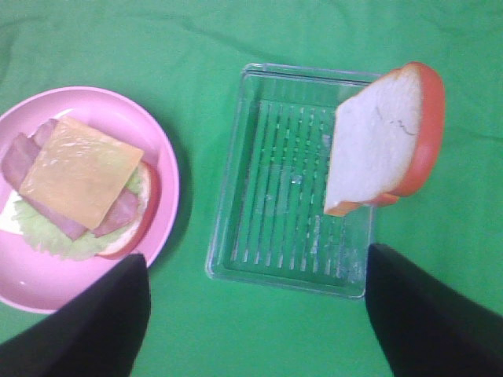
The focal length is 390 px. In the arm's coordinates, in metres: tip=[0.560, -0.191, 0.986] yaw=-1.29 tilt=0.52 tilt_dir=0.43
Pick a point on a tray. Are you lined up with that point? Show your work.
Tray: at (275, 239)
Spot straight below the gripper: (267, 247)
Gap right in the picture: about 0.008 m
Gap up in the picture: about 0.008 m
Picture right, in the arm's axes = (cos(yaw), sin(yaw)) = (cos(-1.29), sin(-1.29)) = (0.277, -0.961)
Picture up, in the arm's axes = (-sin(yaw), cos(yaw)) = (0.961, 0.277)
Move = gap right * picture right + gap up * picture up = 0.008 * (0.277, -0.961) + 0.008 * (0.961, 0.277) = (0.010, -0.005) m
Target = tip + move = (0.560, -0.191) + (0.010, -0.005) = (0.570, -0.196) m
Length of the move = sqrt(0.010^2 + (-0.005)^2) = 0.011 m
Lined up (within 0.02 m)? 0.011 < 0.02, so yes
